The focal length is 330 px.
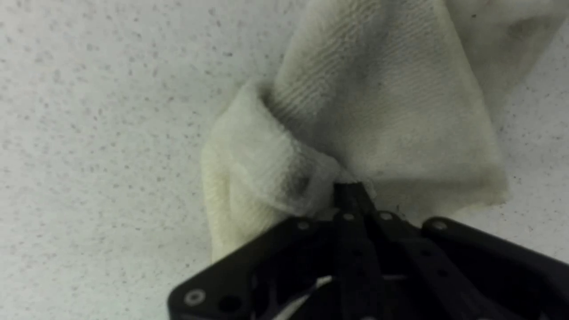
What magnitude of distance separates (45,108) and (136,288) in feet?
0.375

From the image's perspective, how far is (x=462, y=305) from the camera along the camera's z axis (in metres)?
0.075

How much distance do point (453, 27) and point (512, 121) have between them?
0.224 ft

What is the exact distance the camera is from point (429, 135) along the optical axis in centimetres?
16.1

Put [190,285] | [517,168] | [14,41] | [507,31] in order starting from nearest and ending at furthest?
[190,285] < [14,41] < [507,31] < [517,168]

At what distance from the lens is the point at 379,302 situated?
0.247 feet

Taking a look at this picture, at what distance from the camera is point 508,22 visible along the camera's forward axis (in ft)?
0.469

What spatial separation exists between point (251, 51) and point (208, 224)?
0.095 metres

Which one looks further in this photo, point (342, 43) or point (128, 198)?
point (128, 198)

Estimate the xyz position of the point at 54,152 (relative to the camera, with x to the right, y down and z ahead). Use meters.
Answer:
(-0.102, -0.004, 0.144)

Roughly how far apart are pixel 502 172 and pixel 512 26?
0.253ft

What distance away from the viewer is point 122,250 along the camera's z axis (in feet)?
0.582

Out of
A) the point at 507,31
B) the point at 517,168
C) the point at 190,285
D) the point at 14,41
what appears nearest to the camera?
the point at 190,285

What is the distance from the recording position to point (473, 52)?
148 millimetres

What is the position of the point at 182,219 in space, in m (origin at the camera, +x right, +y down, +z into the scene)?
(-0.055, 0.031, 0.173)

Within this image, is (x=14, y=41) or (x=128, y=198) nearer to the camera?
(x=14, y=41)

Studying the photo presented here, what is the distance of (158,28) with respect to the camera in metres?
0.125

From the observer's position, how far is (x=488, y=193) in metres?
0.186

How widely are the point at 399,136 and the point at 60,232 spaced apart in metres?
0.177

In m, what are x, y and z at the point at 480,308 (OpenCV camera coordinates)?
(0.044, 0.033, 0.073)

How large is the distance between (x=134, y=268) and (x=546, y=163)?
24.4 cm

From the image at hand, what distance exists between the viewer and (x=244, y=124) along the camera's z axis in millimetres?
138

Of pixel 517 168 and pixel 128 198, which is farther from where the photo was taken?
pixel 517 168
